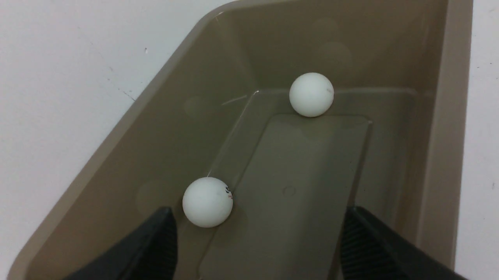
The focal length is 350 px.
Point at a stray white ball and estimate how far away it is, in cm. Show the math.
Pixel: (310, 90)
Edge pixels: (289, 94), (333, 94)
Apparent span = 333 - 289 = 44 px
Real span ≈ 3.8 cm
Depth = focal length · real span / apparent span = 350 · 3.8 / 44 = 30.2 cm
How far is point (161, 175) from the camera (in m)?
0.28
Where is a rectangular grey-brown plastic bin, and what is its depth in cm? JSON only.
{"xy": [371, 156], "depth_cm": 28.1}
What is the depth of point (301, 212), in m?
0.27
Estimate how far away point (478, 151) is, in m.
0.26
